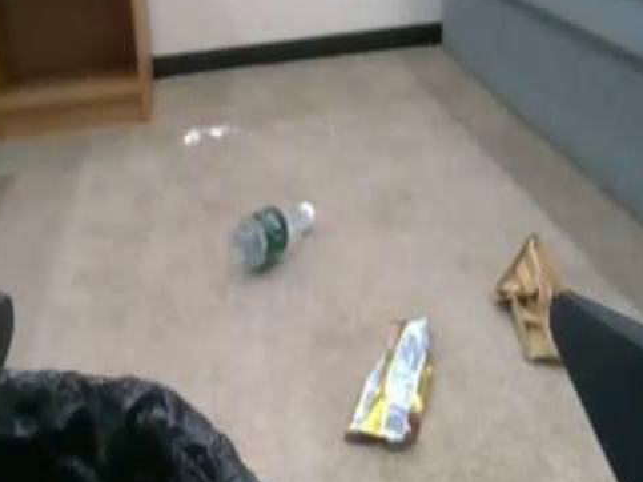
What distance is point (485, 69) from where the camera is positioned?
1.617 meters

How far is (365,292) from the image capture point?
3.061 feet

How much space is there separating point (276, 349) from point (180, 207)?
1.392ft

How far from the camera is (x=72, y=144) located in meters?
1.439

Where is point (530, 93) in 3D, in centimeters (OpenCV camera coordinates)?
(40.7, -21.5, 138.4)

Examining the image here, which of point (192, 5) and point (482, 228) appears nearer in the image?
point (482, 228)

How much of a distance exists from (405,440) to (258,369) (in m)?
0.195

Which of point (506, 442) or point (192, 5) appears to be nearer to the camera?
point (506, 442)

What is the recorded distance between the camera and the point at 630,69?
1039 millimetres

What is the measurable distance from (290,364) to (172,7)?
121.0 centimetres

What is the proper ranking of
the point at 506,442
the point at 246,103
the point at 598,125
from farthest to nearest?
1. the point at 246,103
2. the point at 598,125
3. the point at 506,442

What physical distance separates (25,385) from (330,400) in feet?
1.605

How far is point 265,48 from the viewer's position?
1.875 meters

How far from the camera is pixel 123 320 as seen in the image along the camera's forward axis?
2.892 ft

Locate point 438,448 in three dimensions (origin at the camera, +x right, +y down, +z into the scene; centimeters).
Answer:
(11.9, 16.2, 69.2)

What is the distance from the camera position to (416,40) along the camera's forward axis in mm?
1952

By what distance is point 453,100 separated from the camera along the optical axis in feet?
5.137

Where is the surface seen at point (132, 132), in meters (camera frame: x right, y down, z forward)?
(-0.441, -0.190, 1.491)

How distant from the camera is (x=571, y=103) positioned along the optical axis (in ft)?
4.003

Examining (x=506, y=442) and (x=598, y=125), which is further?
(x=598, y=125)

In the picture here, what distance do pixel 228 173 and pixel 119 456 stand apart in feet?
3.315

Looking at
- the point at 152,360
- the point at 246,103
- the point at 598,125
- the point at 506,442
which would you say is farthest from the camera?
the point at 246,103

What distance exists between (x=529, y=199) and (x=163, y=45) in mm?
1086
